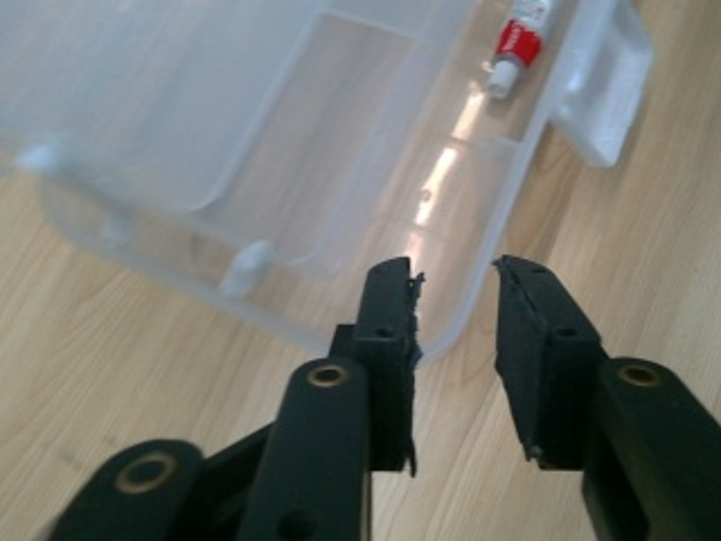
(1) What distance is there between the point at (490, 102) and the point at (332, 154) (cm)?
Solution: roughly 10.2 cm
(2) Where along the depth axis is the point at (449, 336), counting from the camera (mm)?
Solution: roughly 266 mm
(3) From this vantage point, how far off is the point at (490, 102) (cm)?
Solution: roughly 29.1 cm
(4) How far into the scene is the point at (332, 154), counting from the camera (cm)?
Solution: roughly 30.7 cm
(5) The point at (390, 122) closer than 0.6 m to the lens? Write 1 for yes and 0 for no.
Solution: 1
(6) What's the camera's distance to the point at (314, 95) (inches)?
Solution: roughly 12.6 in
